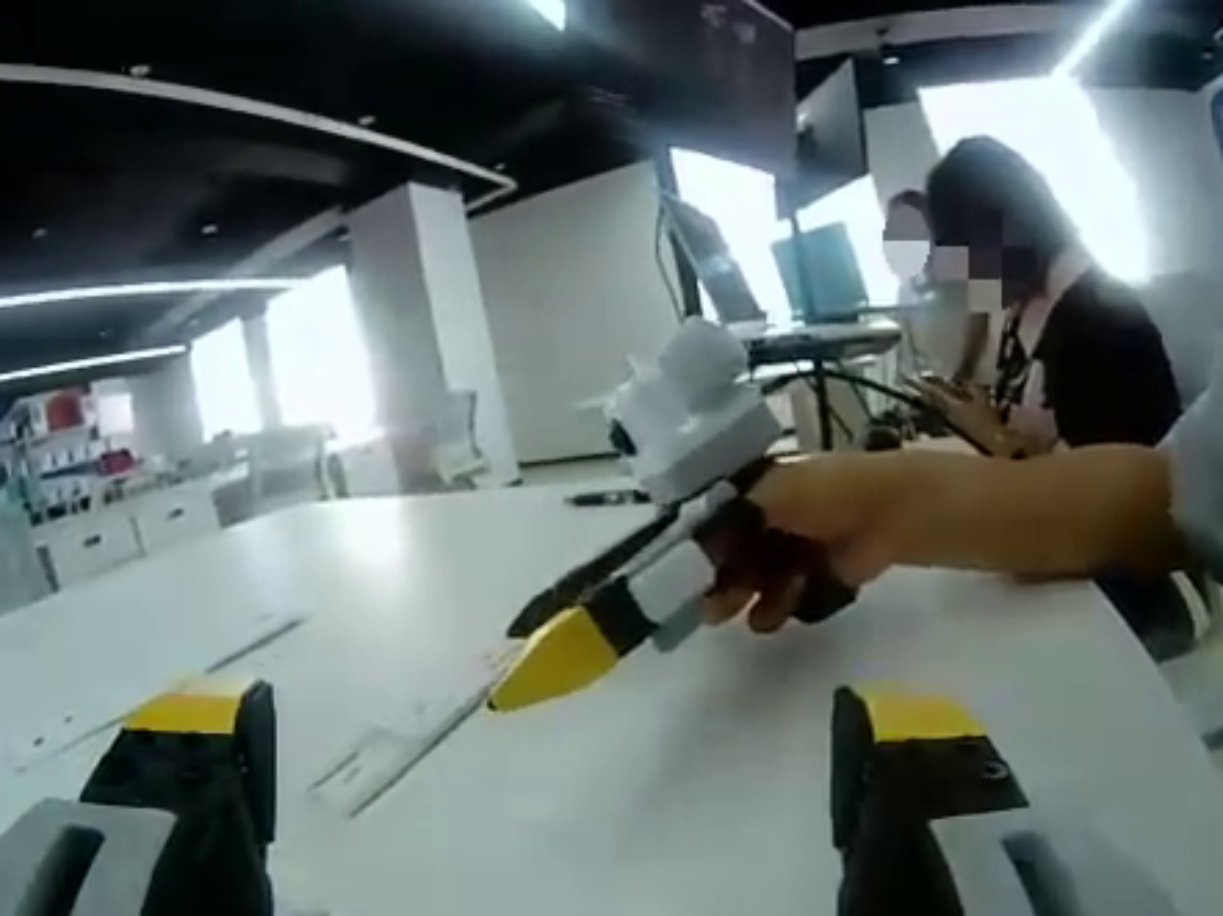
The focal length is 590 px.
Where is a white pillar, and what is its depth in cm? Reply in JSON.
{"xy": [416, 278], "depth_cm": 415.2}
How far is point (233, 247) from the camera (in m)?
4.22
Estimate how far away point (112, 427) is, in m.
4.69
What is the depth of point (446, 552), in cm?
59.2
